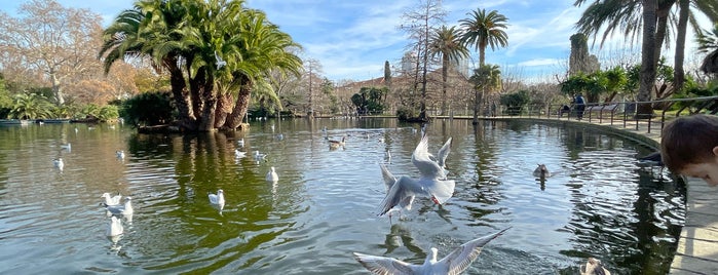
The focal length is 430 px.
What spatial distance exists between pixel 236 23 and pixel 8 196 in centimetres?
2402

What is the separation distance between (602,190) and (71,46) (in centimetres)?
7065

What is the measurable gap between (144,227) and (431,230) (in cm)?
439

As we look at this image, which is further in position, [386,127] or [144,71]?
[144,71]

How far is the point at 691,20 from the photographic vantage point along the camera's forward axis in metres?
27.9

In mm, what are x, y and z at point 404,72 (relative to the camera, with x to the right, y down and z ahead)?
(5042, -7276, 47938)

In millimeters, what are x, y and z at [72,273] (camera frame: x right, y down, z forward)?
(-3277, 1556, 4914)

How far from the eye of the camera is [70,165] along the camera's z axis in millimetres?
13180

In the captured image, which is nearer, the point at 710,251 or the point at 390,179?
the point at 710,251

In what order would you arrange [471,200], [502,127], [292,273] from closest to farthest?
[292,273] → [471,200] → [502,127]

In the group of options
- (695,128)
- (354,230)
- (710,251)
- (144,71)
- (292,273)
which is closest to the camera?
(695,128)

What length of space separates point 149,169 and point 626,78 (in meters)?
34.2

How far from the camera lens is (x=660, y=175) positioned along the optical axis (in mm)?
9625

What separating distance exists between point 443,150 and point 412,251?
2.50 metres

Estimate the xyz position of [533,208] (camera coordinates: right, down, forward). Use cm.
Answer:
(304, 124, 748)

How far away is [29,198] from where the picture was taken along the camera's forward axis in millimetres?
8531

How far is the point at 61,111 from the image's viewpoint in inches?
2152

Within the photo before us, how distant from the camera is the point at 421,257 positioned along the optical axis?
5.47 m

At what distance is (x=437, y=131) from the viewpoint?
2841 centimetres

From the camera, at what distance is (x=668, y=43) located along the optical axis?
29.8 m

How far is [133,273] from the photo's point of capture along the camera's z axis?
192 inches

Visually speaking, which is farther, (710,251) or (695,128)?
(710,251)

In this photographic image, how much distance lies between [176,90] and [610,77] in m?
32.0
